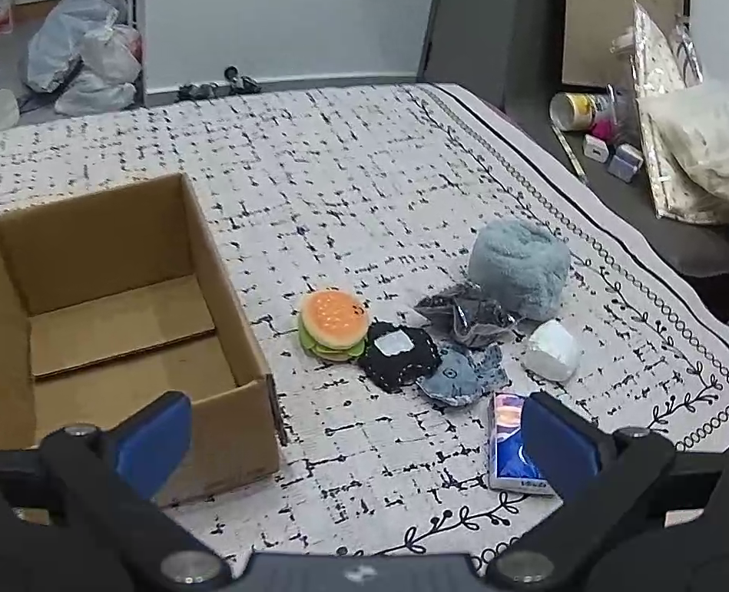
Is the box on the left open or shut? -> The box on the left is open at the top.
Using depth, how far is the plush burger @ x=332, y=325 from the black pouch @ x=399, y=355? A rough figure will do. Tell me briefly. -> Best guess: 5 cm.
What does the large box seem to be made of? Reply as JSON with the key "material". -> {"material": "cardboard"}
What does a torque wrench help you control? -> It helps you control how much turning force is applied to a bolt or nut.
Could you figure out which of the plush burger @ x=332, y=325 and the spot at x=227, y=333 is farther away? Tell me briefly. -> The plush burger @ x=332, y=325, I'd say.
Camera distance of the spot at x=290, y=244? A rough figure will do. Tell me briefly. -> Somewhere near 51 cm.
i need the depth for the empty open cardboard box @ x=113, y=319
A rough figure will do. Tell me briefly. -> It's about 39 cm away.
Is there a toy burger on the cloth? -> Yes, a toy burger is lying on the patterned cloth.
